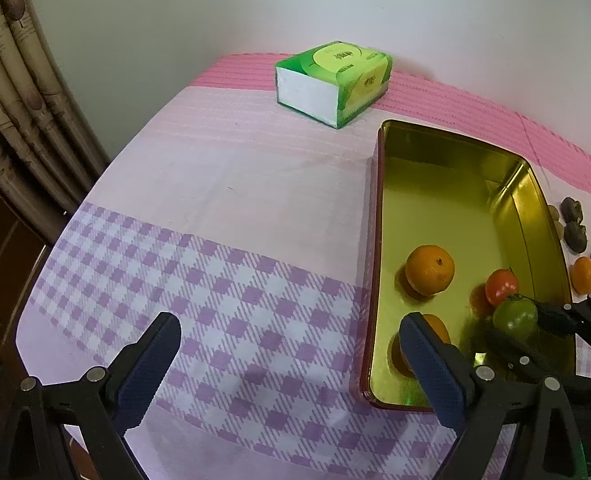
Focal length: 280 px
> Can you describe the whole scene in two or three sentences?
A table covered with a pink, white and purple checked cloth holds a shiny gold-coloured tray with round orange, red and green produce in it. A green and white box sits behind the tray, and a few more small items lie to its right. Black robot fingers reach in from the bottom and right edges, and a brown patterned curtain hangs at the left.
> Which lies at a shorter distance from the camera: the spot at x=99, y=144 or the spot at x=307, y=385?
the spot at x=307, y=385
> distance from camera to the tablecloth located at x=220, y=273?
approximately 20.8 centimetres
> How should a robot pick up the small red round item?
Gently, without squeezing hard
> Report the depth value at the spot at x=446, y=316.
approximately 18.5 centimetres
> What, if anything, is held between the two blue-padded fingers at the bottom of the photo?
Nothing; they are apart
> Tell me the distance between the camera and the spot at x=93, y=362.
approximately 16.9 centimetres
